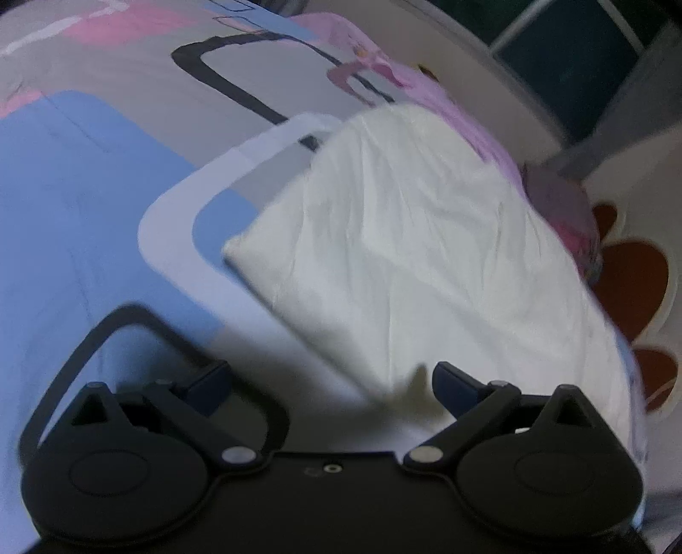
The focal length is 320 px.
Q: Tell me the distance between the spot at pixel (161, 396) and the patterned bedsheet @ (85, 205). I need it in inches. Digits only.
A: 5.0
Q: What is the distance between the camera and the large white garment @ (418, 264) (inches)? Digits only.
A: 7.7
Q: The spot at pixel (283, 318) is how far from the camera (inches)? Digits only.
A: 6.2
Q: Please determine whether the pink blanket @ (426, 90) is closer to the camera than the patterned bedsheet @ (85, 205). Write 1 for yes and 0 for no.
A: 0
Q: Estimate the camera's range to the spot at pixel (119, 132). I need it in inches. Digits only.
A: 6.4
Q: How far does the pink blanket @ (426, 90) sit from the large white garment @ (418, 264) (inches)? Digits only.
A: 22.8
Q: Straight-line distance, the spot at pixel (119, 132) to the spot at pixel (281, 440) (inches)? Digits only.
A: 8.6
